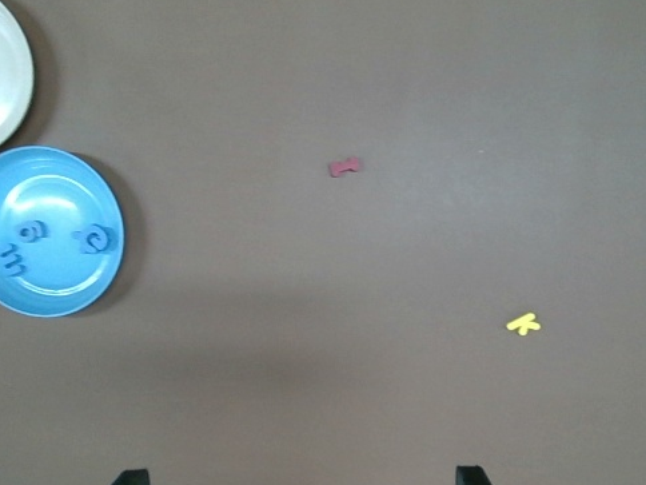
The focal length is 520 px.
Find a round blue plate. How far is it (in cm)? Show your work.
Pixel: (38, 218)
Opposite edges: (40, 147), (40, 315)
Apparent size = 315 - 147 = 168 px
Physical size ~ 19.5 cm
Depth = focal length * physical size / apparent size = 520 * 19.5 / 168 = 60.4 cm
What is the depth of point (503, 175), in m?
0.582
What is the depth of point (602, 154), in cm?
57.4
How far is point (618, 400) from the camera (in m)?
0.608
